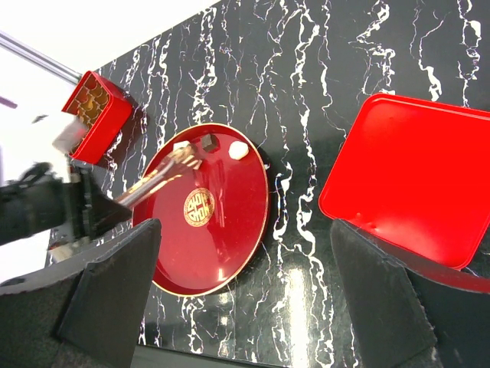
- If someone who confuses left with right were asked to point at the object on the right here, which would they point at, the red lid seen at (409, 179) or the gold emblem?
- the gold emblem
- Suppose the photo fades out column by column, beginning on the left. Is the red lid gone before the middle of the picture?
- no
- To make more packing room between the gripper and the gold emblem, which direction should the gold emblem be pushed, as seen from the camera, right or left?
- left
